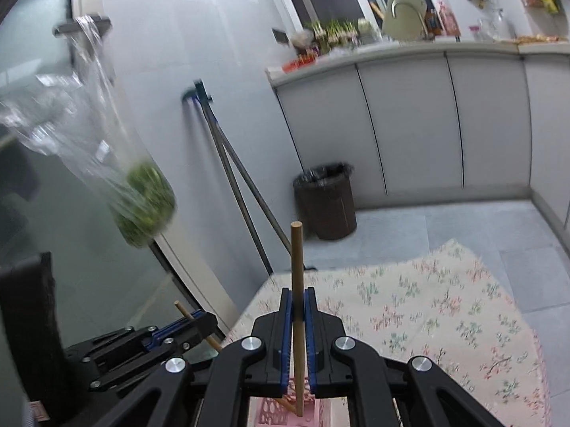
Q: What is the depth value of the dark bin at (323, 189)? In cm, please.
A: 97.9
Q: Width across the dark bin at (323, 189), please. In cm, please.
A: 23.7
Q: The dark bin at (323, 189) — real length? In cm, please.
A: 35.5
